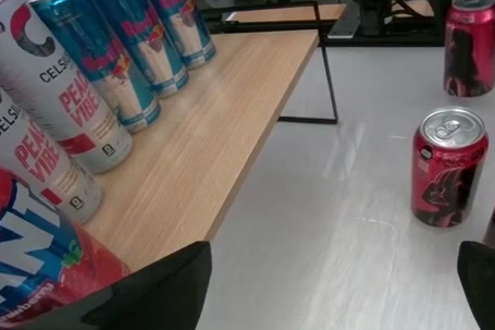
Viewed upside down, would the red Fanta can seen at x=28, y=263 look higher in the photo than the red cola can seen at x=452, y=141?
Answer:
yes
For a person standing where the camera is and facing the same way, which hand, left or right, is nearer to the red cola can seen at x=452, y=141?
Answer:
right
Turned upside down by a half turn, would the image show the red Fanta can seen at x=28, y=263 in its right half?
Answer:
yes
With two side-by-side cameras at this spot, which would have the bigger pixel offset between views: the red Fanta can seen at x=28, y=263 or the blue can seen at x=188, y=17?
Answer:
the red Fanta can
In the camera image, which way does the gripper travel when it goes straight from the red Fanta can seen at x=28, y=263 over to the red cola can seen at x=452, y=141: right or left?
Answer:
right
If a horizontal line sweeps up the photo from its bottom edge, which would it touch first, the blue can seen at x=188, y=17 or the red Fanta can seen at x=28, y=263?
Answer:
the red Fanta can
